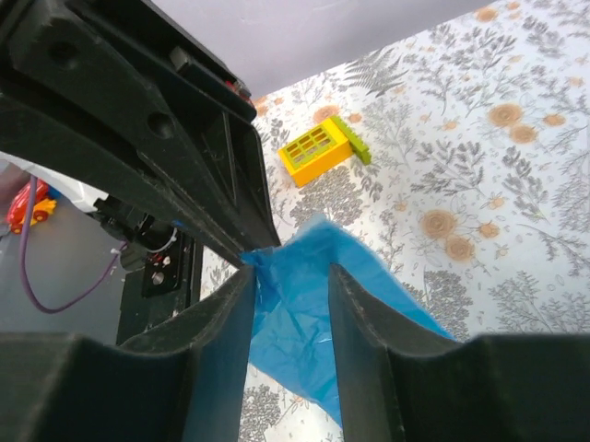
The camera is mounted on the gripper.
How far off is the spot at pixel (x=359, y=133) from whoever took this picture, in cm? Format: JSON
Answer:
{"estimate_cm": 55.7}
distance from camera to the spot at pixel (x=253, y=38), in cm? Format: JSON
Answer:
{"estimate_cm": 66.4}
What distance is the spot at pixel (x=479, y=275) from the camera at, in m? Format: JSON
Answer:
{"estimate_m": 0.386}
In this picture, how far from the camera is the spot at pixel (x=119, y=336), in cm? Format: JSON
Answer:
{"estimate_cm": 53.9}
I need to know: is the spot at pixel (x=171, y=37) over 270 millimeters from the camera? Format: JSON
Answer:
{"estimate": false}
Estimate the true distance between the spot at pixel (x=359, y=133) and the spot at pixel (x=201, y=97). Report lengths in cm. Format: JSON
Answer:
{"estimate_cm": 43.9}
